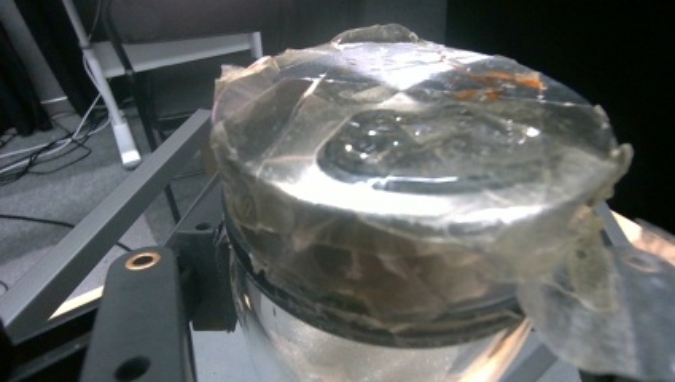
deeper of the spot at pixel x=37, y=217 and the spot at pixel x=117, y=99 = The spot at pixel x=117, y=99.
deeper of the spot at pixel x=16, y=180 and the spot at pixel x=45, y=112 = The spot at pixel x=45, y=112.
deeper of the spot at pixel x=75, y=74 and the spot at pixel x=78, y=196 = The spot at pixel x=75, y=74.
the spot at pixel x=42, y=74 z-depth = 1.76 metres.
3D dist the spot at pixel x=16, y=180 to the spot at pixel x=117, y=99 = 0.57 metres.
the spot at pixel x=37, y=217 distance from the spot at pixel x=78, y=196 = 0.15 metres.
the spot at pixel x=42, y=74 / the spot at pixel x=75, y=74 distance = 0.21 metres.
